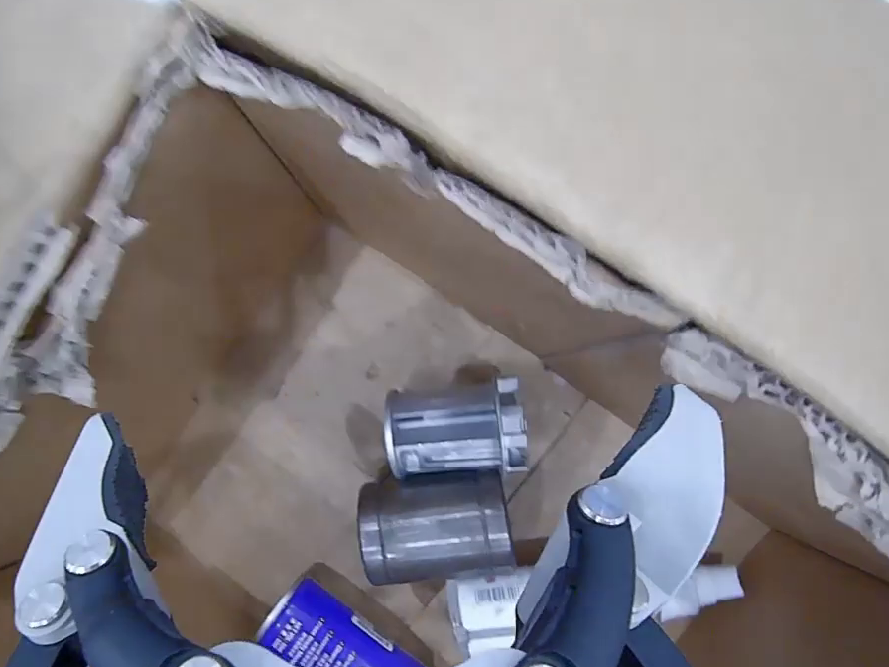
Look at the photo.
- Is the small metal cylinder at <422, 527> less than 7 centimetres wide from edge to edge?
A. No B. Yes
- B
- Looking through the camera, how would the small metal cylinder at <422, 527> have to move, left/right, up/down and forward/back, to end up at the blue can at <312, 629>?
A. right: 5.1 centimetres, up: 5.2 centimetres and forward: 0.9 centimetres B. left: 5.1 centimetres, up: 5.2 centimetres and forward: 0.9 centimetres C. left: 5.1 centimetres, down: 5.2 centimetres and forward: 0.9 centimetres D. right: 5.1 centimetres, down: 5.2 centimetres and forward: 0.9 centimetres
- C
